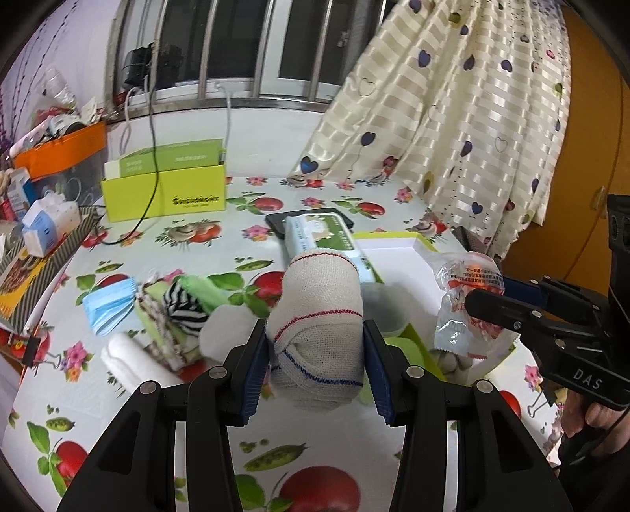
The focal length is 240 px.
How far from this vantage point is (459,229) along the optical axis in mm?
709

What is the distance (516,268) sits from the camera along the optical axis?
2.562ft

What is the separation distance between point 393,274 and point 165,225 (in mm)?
413

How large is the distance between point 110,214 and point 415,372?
1.831ft

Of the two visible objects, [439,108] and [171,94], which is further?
[439,108]

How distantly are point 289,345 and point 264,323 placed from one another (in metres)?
0.024

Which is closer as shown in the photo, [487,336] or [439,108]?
[487,336]

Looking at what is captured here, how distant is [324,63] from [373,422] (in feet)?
2.571

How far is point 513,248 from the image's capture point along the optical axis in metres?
0.783

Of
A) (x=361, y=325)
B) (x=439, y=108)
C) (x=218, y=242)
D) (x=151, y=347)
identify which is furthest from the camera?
(x=439, y=108)

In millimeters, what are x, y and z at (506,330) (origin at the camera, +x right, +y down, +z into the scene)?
(131, 45, 121)

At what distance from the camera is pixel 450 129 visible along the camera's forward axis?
1.761 feet

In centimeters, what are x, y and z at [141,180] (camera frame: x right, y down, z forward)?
(-32.2, -15.7, 35.1)

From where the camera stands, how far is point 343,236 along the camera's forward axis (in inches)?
12.30

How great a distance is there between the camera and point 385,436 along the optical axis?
18.1 cm

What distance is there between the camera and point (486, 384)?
62mm

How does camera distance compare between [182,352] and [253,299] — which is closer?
[182,352]

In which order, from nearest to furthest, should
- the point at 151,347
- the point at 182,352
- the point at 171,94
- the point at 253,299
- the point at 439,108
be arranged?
the point at 182,352, the point at 151,347, the point at 253,299, the point at 171,94, the point at 439,108

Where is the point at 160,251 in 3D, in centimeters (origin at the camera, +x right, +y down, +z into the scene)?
(-24.4, -2.2, 33.4)

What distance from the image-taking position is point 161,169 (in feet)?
1.170

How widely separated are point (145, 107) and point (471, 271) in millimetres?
723

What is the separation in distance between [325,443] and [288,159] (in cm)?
61.1

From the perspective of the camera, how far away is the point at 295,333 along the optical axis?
3.70 inches
